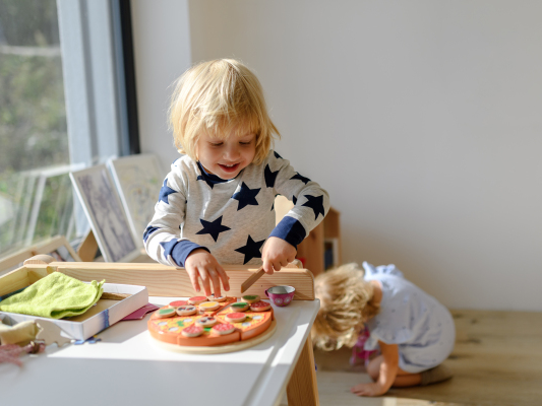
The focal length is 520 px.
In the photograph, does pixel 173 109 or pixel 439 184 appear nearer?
pixel 173 109

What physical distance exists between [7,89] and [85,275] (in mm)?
751

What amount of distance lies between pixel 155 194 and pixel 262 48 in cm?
87

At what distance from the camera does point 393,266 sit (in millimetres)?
1941

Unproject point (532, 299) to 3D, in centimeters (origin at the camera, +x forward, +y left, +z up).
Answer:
(236, -117, -43)

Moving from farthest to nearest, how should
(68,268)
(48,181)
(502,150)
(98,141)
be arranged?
(502,150) > (98,141) > (48,181) > (68,268)

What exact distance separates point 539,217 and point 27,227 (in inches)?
80.1

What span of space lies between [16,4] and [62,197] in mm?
590

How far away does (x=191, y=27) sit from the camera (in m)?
2.00

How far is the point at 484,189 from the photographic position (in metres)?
2.31

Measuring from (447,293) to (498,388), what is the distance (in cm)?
75

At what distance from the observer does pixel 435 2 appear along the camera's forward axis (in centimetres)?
223

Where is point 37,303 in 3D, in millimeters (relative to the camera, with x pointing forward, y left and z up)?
(842, 381, -165)

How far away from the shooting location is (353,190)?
244 cm

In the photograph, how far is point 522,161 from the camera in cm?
227

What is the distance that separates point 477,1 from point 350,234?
45.1 inches

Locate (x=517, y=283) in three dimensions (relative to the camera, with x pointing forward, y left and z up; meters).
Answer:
(2.36, -1.10, -0.36)

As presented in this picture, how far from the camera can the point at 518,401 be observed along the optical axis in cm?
162

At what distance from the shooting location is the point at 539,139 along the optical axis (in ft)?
7.34

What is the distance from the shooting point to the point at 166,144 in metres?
2.11

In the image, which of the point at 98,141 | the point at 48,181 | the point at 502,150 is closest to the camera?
the point at 48,181

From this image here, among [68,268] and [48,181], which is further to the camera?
[48,181]

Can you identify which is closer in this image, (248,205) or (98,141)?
(248,205)
